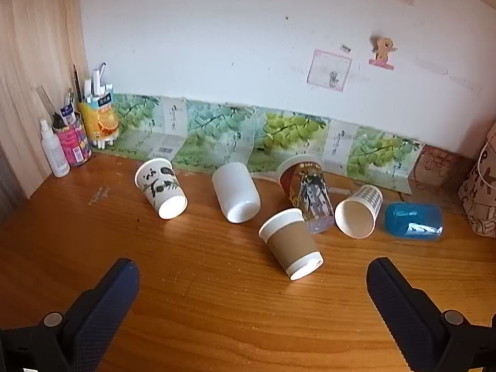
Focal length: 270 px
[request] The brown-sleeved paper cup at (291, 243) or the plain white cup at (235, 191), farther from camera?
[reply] plain white cup
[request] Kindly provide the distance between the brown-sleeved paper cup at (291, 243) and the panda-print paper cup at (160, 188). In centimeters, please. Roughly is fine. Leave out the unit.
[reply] 22
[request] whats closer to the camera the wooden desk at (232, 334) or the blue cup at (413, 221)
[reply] wooden desk
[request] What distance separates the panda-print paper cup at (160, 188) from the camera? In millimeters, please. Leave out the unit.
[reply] 421
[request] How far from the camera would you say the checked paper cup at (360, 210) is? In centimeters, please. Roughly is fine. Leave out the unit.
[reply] 42
